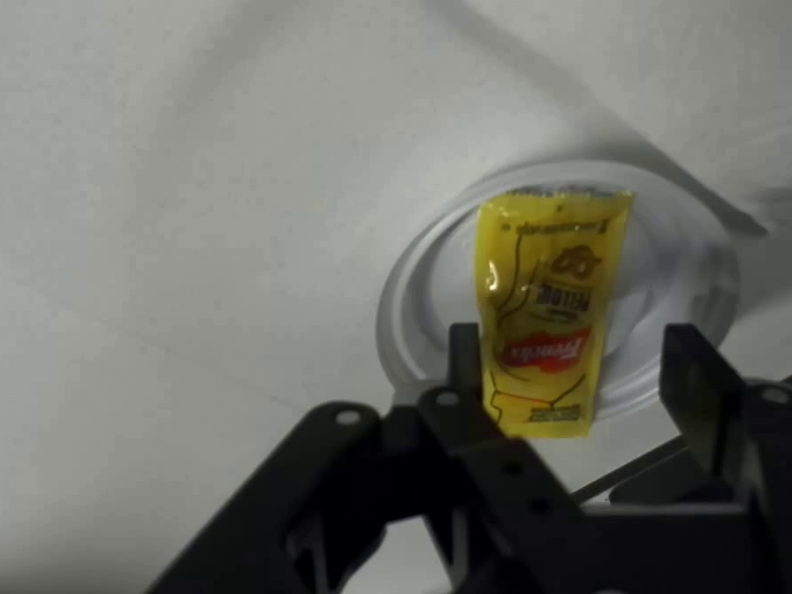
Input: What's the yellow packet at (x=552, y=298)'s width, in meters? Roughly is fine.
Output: I'd say 0.04 m.
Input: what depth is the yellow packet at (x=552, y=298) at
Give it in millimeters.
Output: Roughly 168 mm.
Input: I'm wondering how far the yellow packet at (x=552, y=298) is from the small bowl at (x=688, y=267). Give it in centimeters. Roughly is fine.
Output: I'd say 4 cm.
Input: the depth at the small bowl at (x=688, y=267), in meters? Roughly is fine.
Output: Roughly 0.18 m.
